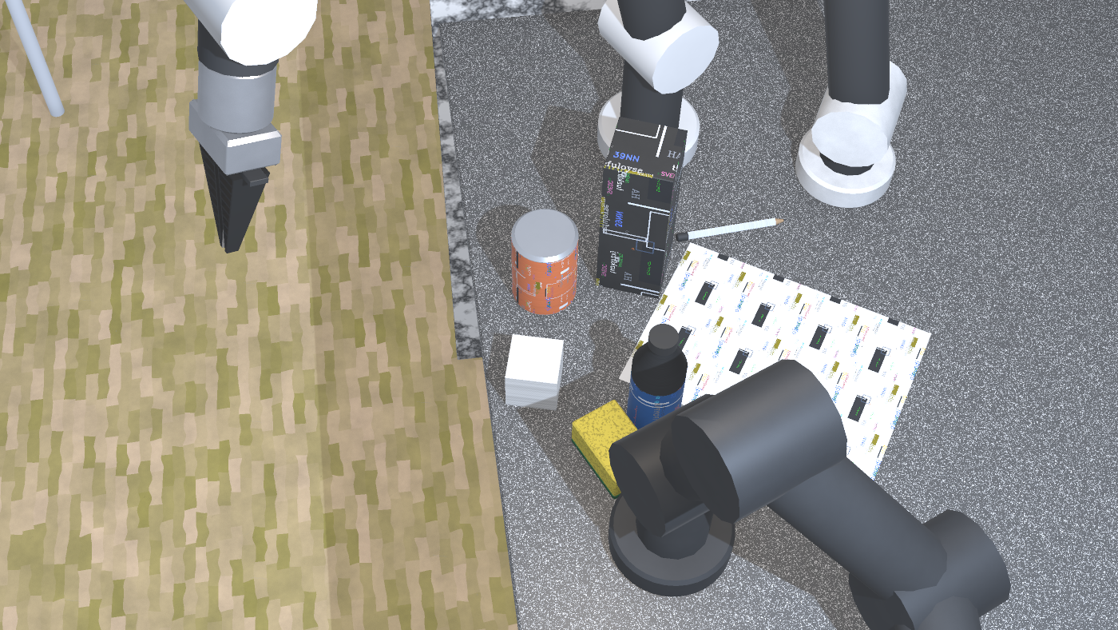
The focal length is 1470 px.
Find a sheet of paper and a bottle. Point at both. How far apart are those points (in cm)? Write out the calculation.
Sheet of paper: at (789, 322), depth ≈ 168.2 cm
Bottle: at (656, 376), depth ≈ 148.5 cm
Gap in the image plane ≈ 17.3 cm
Depth gap = 168.2 - 148.5 = 19.7 cm
Straight-line distance = √(gap in the image plane² + depth gap²) = √(17.3² + 19.7²) = 26.2 cm
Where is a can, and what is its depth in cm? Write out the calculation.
Position in the image: (544, 261)
Edges: (545, 209), (545, 314)
Apparent span = 314 - 209 = 105 px
Actual span ≈ 12.3 cm
Distance = focal length · actual span / apparent span = 1470 · 12.3 / 105 = 172.2 cm
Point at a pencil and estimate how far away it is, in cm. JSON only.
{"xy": [727, 229], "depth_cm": 174.4}
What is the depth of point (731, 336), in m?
1.669
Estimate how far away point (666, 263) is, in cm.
169.6
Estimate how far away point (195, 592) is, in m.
2.369
